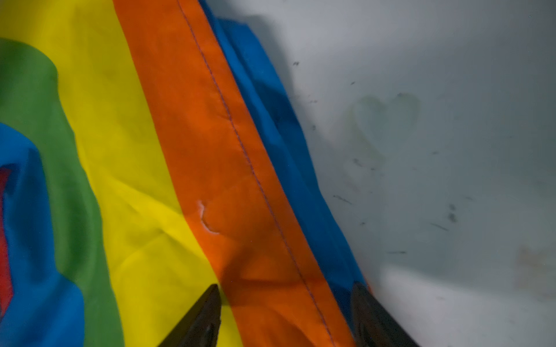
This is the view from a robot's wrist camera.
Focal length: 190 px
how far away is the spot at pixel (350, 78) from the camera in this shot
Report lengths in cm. Approximately 11.2 centimeters.
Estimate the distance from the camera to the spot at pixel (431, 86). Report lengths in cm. Approximately 10.3 centimeters.
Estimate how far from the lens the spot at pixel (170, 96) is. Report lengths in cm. Approximately 10.3 centimeters.
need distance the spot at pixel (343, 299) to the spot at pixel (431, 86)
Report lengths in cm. Approximately 11.2 centimeters.
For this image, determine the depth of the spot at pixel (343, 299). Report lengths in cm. Approximately 9.6 centimeters.
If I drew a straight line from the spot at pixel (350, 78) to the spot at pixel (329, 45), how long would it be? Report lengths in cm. Approximately 2.2 centimeters.
